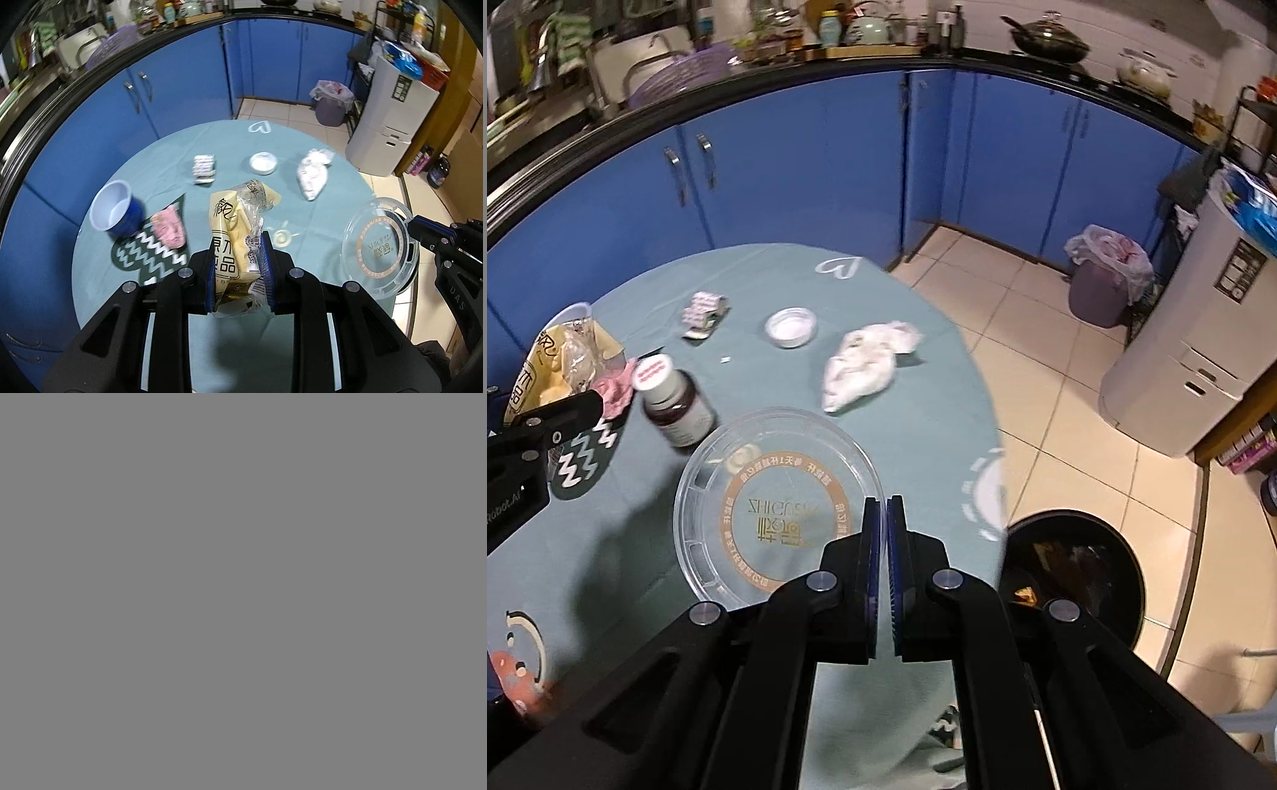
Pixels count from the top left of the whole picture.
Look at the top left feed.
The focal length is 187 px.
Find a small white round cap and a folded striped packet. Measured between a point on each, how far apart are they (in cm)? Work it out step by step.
Small white round cap: at (263, 162), depth ≈ 29.3 cm
Folded striped packet: at (204, 169), depth ≈ 28.5 cm
Difference in the image plane ≈ 9.3 cm
Depth difference = 29.3 − 28.5 = 0.8 cm
Total distance = √(difference in the image plane² + depth difference²) = √(9.3² + 0.8²) = 9.3 cm
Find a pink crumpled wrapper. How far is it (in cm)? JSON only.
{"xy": [169, 227], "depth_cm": 23.2}
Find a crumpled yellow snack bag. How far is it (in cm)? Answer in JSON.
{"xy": [232, 223], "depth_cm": 10.0}
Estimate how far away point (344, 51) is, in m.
0.882
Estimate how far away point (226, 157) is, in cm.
32.1
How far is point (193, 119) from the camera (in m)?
0.772
